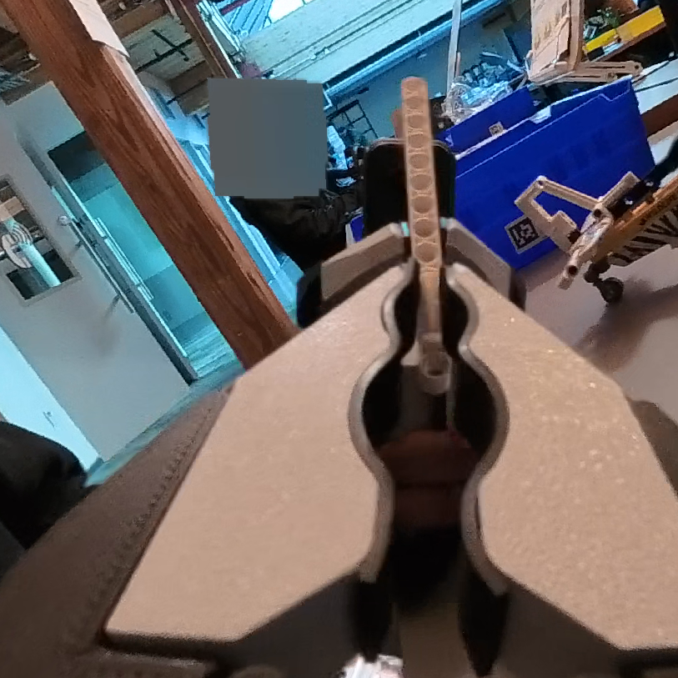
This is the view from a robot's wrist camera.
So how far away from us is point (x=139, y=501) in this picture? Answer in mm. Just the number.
82
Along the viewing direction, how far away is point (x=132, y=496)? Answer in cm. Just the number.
8.3
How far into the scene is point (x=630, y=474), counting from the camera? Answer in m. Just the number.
0.078
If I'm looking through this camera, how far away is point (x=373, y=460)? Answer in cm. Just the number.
8.5
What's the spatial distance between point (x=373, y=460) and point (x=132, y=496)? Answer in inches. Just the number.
1.1
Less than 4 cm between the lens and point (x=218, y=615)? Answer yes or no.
no
